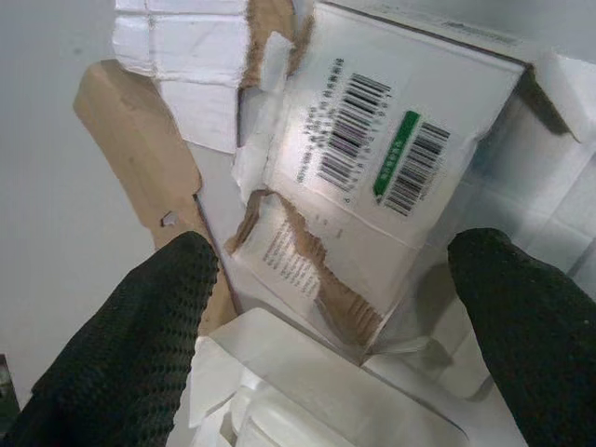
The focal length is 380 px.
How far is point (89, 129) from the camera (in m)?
0.21
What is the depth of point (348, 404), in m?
0.13
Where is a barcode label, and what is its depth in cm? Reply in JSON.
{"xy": [421, 165], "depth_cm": 9.1}
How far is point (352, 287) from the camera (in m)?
0.12
